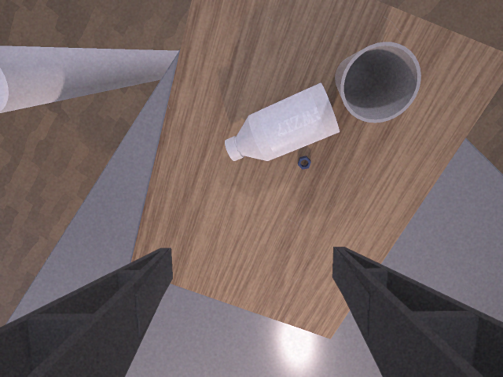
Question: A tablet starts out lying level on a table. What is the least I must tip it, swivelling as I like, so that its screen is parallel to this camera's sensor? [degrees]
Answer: 24 deg

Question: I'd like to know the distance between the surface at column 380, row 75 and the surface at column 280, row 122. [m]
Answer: 0.129 meters

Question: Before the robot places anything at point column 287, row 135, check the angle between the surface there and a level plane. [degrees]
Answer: 8 deg

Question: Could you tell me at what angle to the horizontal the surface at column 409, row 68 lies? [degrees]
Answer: 84 deg

